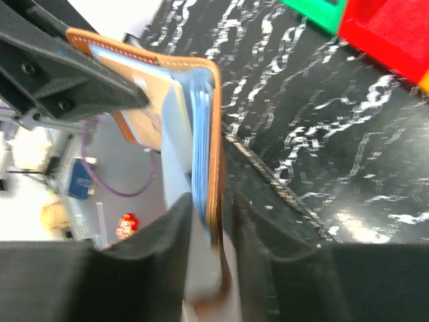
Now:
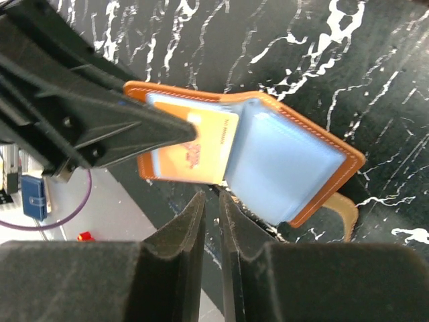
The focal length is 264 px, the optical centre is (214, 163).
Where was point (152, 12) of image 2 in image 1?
[246, 63]
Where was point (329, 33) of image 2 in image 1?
[368, 102]
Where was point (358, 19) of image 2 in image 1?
[386, 98]
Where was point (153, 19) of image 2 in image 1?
[246, 67]
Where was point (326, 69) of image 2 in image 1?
[364, 120]
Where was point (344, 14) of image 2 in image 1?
[378, 93]
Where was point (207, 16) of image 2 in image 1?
[289, 75]
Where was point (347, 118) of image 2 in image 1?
[372, 149]
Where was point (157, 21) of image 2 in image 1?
[250, 69]
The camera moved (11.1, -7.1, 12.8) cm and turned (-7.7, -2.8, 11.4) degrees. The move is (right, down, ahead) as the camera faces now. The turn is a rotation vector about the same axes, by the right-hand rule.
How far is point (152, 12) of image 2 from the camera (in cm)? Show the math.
Same point in image 1: (246, 63)
Lens distortion: small
Corrected for the turn = (246, 63) rotated by (7.7, 2.8, -11.4) degrees = (236, 13)
Shift in x = 236 - 152 = 84 px
Pixels from centre = 236 - 214 = 22 px
Depth = (focal length · move right - pixels from centre · move ahead) / shift = (264 · 11.1 - 22 · 12.8) / 84 = (2930.4 - 281.6) / 84 = 2648.8 / 84 = 31.5 cm
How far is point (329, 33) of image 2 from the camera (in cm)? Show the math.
Same point in image 1: (368, 102)
Lens distortion: small
Corrected for the turn = (368, 102) rotated by (7.7, 2.8, -11.4) degrees = (374, 27)
Shift in x = 374 - 329 = 45 px
Pixels from centre = 374 - 214 = 160 px
Depth = (focal length · move right - pixels from centre · move ahead) / shift = (264 · 11.1 - 160 · 12.8) / 45 = (2930.4 - 2048) / 45 = 882.4 / 45 = 19.6 cm
